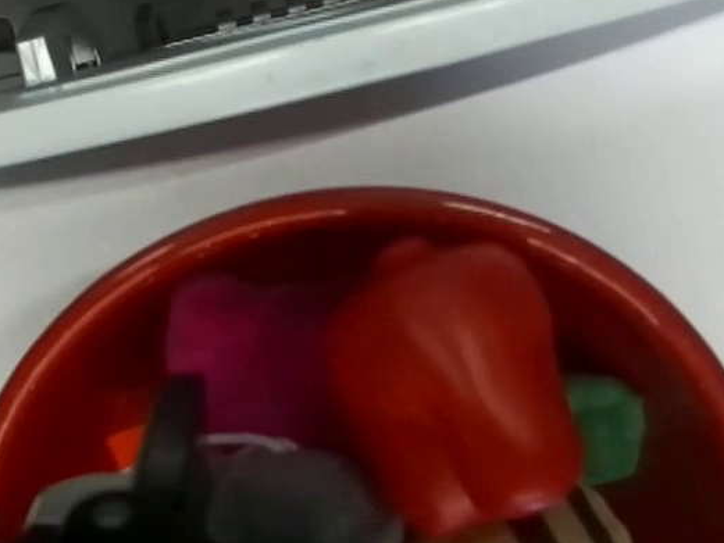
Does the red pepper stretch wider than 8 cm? no
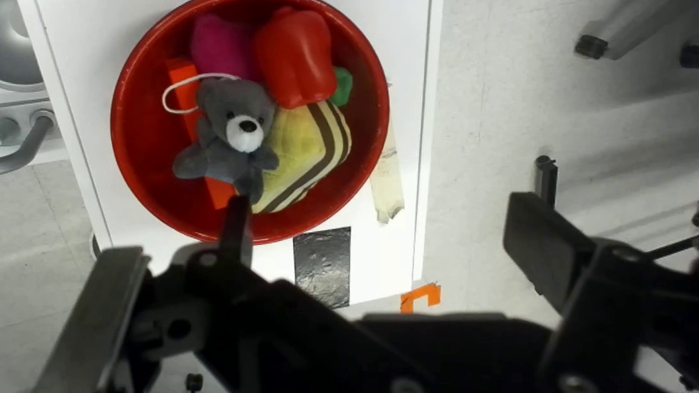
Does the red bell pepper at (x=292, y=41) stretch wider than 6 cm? no
